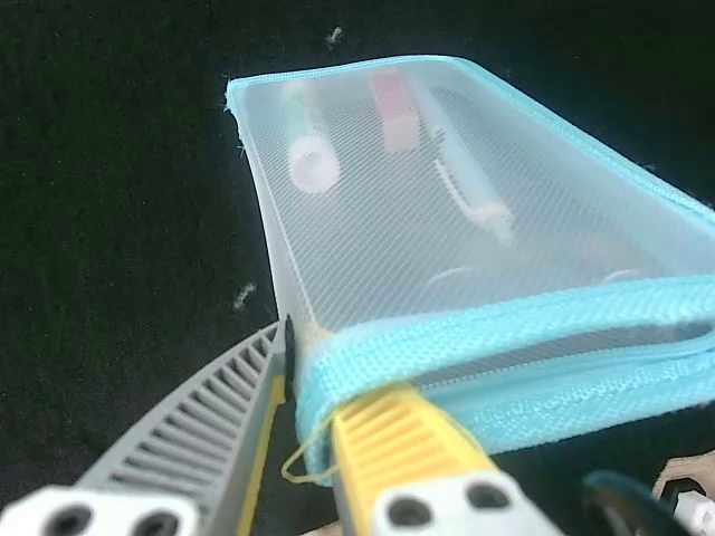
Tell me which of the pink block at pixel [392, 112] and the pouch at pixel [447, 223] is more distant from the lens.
pink block
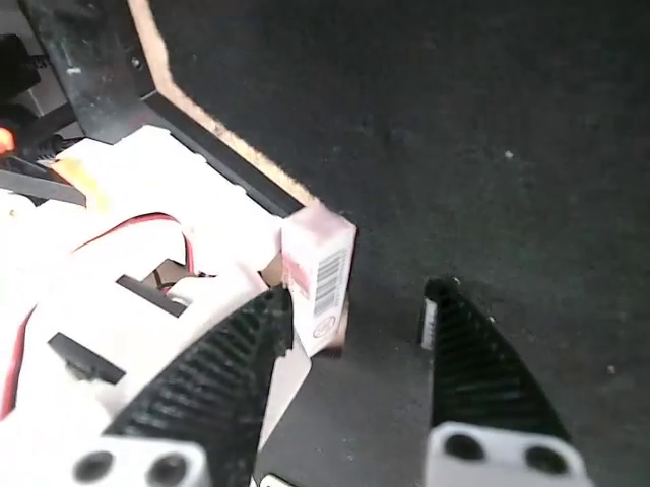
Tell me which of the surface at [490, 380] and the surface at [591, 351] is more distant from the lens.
surface at [591, 351]
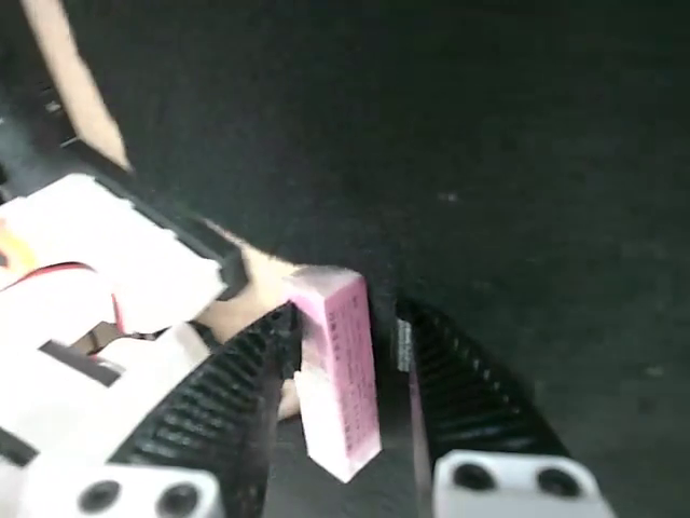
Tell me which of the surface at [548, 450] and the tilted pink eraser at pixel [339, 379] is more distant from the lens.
tilted pink eraser at pixel [339, 379]
